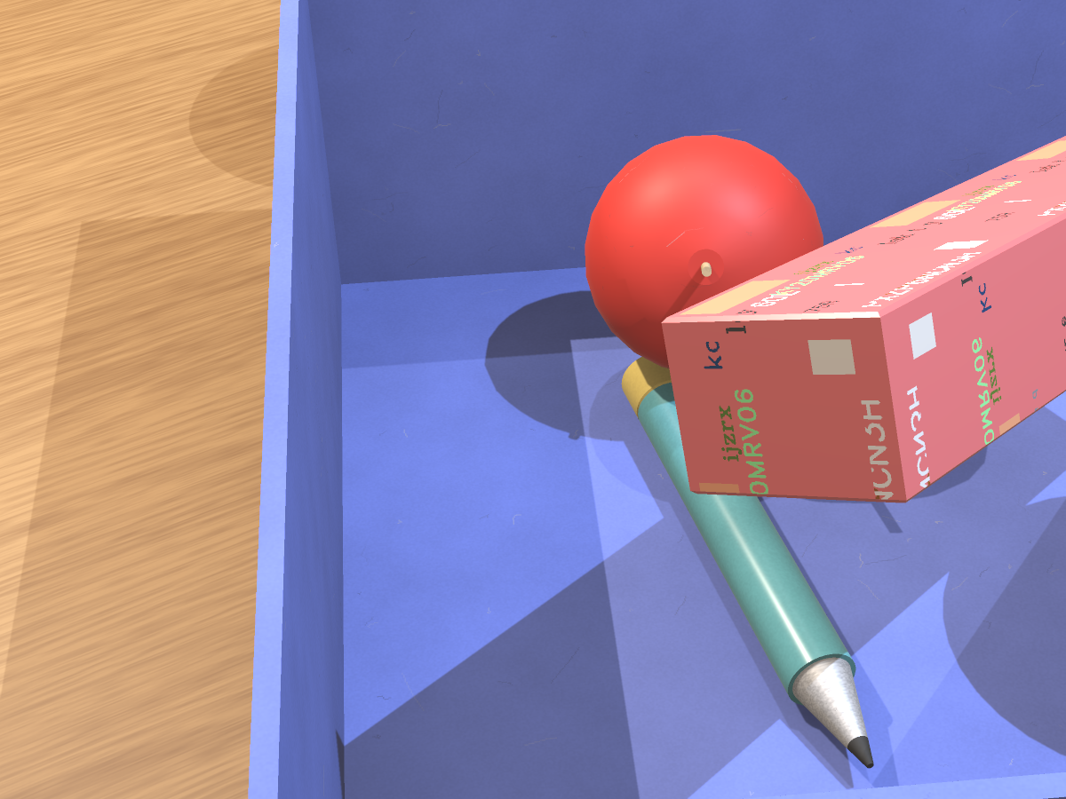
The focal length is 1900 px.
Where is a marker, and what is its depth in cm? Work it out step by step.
Location: (759, 574)
Opposite edges: (725, 579), (786, 546)
Size in the image = √((786 − 725)² + (579 − 546)²) = 69 px
True size ≈ 1.7 cm
Distance from the camera = focal length × true size / size in the image = 1900 × 1.7 / 69 = 46.8 cm
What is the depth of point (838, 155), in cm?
56.6
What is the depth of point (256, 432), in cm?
54.0
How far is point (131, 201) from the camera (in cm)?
62.9
